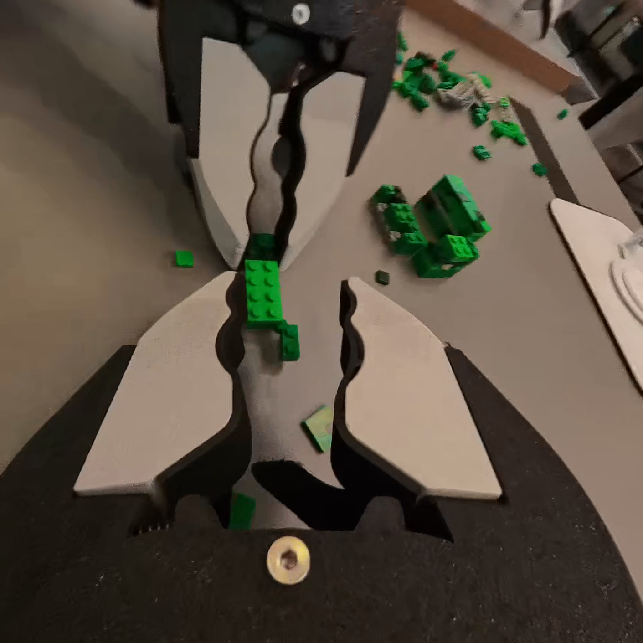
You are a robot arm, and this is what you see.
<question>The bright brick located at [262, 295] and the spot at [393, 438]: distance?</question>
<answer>0.110 m.</answer>
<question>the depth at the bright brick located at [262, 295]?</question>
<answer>0.169 m.</answer>
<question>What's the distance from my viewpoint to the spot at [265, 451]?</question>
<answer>0.156 m.</answer>
